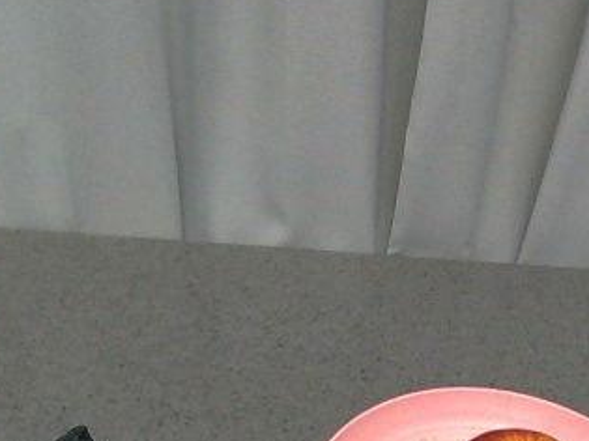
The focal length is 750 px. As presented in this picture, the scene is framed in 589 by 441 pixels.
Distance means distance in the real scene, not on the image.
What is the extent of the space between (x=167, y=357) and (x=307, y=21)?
293 millimetres

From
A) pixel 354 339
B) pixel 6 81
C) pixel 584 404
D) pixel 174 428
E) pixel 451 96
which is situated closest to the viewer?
pixel 174 428

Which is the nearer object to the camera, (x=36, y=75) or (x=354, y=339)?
(x=354, y=339)

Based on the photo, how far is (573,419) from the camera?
1.549ft

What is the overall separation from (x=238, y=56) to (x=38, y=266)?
258 millimetres

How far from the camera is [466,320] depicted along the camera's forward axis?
62.4 centimetres

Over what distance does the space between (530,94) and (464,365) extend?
245mm

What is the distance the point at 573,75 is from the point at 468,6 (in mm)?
104

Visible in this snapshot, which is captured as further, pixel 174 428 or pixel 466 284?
pixel 466 284

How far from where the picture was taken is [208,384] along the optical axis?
0.540m

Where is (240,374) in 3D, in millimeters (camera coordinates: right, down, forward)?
(-40, 115, 550)

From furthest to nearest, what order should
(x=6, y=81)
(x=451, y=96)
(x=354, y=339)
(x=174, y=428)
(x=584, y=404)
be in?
1. (x=6, y=81)
2. (x=451, y=96)
3. (x=354, y=339)
4. (x=584, y=404)
5. (x=174, y=428)

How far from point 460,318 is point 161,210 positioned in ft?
0.988

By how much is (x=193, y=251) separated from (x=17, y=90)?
0.680 feet

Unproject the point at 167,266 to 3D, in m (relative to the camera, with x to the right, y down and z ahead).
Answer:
(-0.116, 0.043, 0.690)

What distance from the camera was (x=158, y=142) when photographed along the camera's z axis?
694 millimetres

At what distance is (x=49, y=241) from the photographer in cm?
72.8

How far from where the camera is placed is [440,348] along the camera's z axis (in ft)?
1.921

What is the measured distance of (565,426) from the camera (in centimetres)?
47.2

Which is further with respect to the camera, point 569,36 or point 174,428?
point 569,36

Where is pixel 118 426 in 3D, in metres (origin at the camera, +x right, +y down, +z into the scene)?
(-0.119, 0.139, 0.497)

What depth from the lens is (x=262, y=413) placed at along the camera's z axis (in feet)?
1.676

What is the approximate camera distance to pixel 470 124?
2.146 ft
